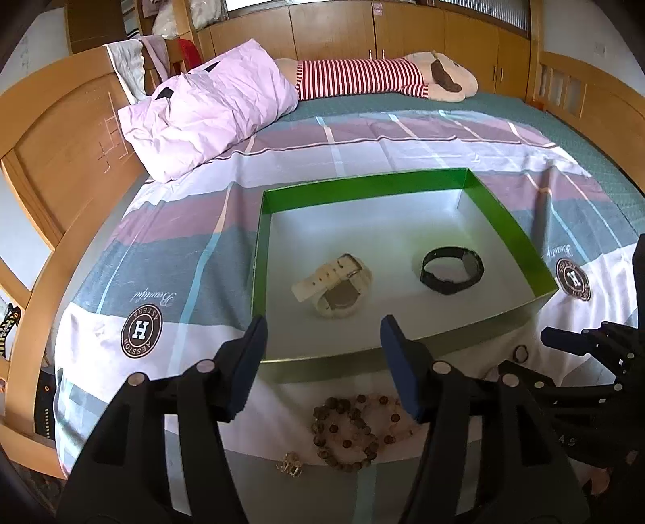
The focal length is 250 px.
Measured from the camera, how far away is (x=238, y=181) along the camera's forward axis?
0.437 m

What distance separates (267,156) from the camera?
0.503 metres

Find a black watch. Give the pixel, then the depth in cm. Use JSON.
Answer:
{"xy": [452, 270], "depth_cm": 26.1}

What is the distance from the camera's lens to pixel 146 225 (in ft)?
1.302

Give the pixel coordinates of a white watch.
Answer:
[337, 286]

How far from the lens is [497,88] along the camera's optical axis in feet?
3.037

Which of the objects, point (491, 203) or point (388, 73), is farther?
point (388, 73)

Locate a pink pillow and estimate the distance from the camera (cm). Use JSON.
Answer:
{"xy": [210, 109], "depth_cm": 49.3}

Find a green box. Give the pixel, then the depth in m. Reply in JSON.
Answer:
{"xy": [512, 238], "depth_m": 0.214}

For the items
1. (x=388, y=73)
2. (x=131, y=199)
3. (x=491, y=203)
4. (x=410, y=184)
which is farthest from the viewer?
(x=388, y=73)

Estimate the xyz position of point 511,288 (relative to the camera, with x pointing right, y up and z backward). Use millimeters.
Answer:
(218, -36, -223)

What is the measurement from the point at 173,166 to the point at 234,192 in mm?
230

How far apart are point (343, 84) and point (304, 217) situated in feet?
2.577

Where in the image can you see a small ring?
[521,354]

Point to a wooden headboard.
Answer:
(61, 161)

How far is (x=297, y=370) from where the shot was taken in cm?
17.1

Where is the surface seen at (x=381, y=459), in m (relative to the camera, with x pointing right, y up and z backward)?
(0.049, -0.167, -0.150)

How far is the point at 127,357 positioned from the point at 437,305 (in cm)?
37.9

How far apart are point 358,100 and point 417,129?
353 mm

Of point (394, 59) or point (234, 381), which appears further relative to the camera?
point (394, 59)

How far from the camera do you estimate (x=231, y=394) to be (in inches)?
2.58

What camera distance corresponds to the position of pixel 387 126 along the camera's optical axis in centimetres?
55.8

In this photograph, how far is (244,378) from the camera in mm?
79
